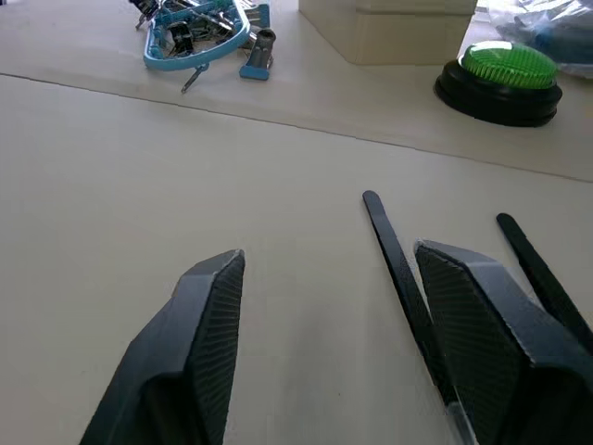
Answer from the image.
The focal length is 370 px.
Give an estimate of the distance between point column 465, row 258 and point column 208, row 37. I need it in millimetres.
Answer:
292mm.
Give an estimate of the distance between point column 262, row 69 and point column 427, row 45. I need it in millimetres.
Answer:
151mm.
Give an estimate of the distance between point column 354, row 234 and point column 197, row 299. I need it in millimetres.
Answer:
97mm.
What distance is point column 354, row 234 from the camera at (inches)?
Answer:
6.1in.
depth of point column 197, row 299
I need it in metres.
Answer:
0.068m.
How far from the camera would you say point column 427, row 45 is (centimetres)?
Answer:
30.8cm.
